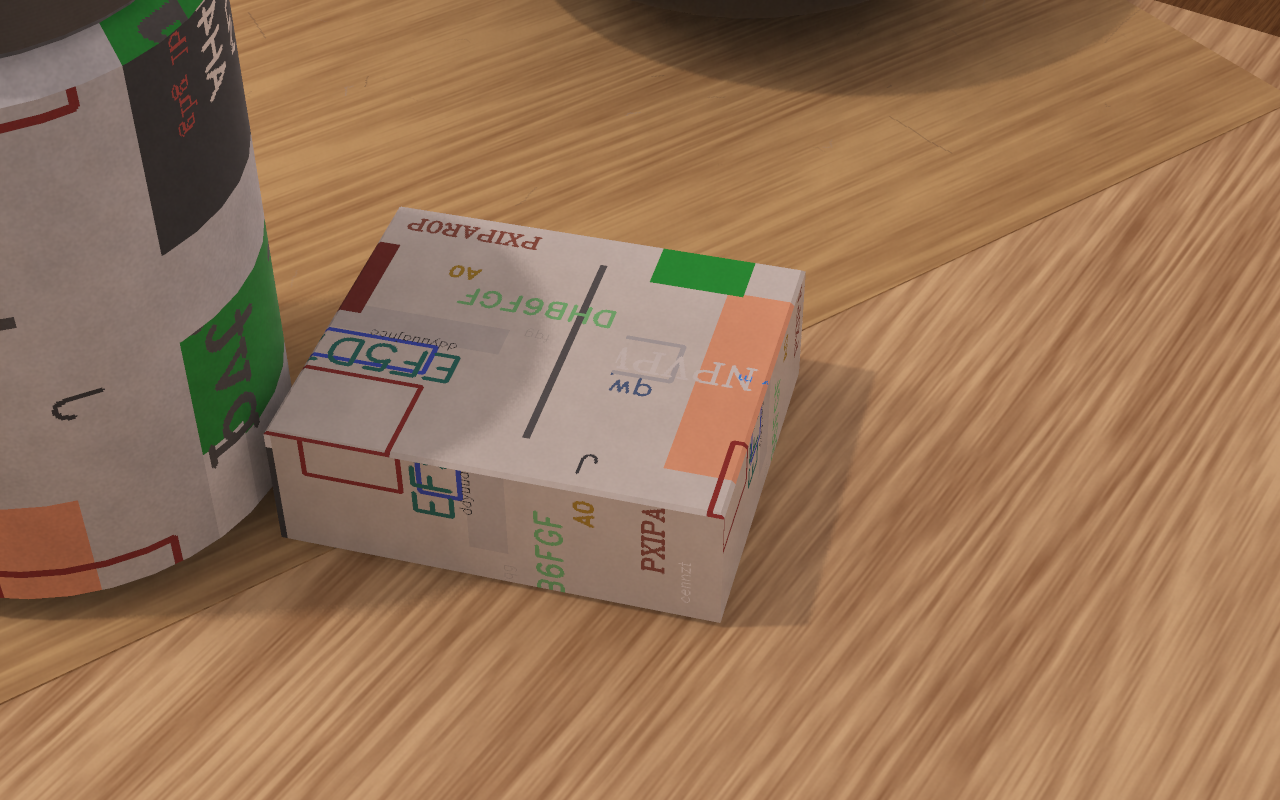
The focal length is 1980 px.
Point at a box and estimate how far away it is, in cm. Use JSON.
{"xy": [543, 411], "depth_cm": 37.4}
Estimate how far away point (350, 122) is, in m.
0.50
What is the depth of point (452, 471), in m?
0.36
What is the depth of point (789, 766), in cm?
34.9
